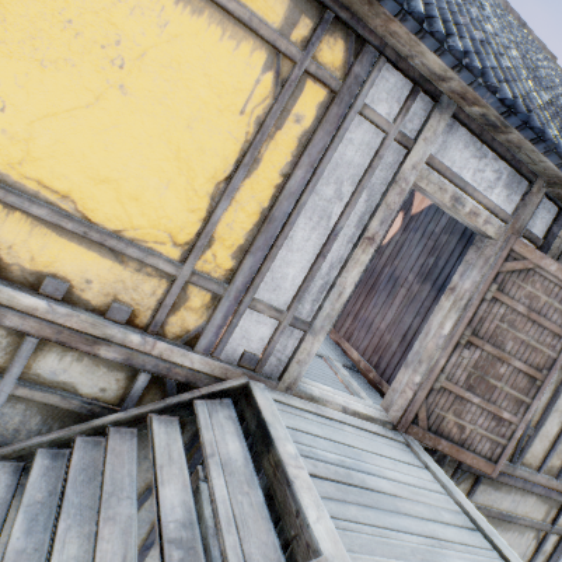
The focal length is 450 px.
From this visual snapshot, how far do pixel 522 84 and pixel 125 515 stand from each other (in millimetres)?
4434

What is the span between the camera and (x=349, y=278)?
12.3ft

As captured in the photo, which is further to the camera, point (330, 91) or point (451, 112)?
point (451, 112)

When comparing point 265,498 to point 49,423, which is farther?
point 49,423

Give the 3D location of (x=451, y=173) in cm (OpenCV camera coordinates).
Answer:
(153, -96, 376)

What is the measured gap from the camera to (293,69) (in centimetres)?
315

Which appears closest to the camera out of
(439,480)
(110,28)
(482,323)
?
(110,28)

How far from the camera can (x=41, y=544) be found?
105 inches

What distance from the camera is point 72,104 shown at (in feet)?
9.52

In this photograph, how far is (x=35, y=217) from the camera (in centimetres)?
306

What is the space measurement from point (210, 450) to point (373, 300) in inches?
166

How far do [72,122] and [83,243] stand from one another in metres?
0.78

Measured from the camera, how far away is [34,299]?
3.16m

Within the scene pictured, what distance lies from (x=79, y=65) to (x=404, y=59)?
7.51 ft

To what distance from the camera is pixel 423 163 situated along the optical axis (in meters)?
3.62

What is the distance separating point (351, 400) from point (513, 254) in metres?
2.12

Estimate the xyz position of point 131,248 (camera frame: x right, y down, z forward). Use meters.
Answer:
(-1.01, -0.24, 3.25)

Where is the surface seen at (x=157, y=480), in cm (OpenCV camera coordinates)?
(-70, 116, 285)

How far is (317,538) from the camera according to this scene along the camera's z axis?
228cm

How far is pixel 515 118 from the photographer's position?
3.12m

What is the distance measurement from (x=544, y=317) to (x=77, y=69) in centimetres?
444

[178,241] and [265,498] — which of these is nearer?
[265,498]

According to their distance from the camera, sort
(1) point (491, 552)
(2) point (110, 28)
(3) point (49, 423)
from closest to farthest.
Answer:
(2) point (110, 28) → (1) point (491, 552) → (3) point (49, 423)
